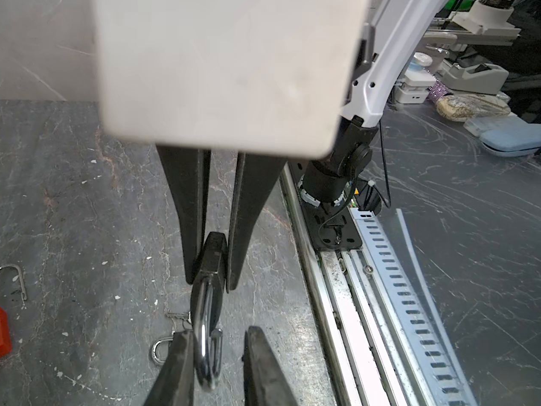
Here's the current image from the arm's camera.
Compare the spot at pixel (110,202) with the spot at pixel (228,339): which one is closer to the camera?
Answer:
The spot at pixel (228,339)
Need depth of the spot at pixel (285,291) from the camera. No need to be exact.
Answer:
Around 379 millimetres
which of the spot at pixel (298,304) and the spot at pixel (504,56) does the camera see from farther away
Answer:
The spot at pixel (504,56)
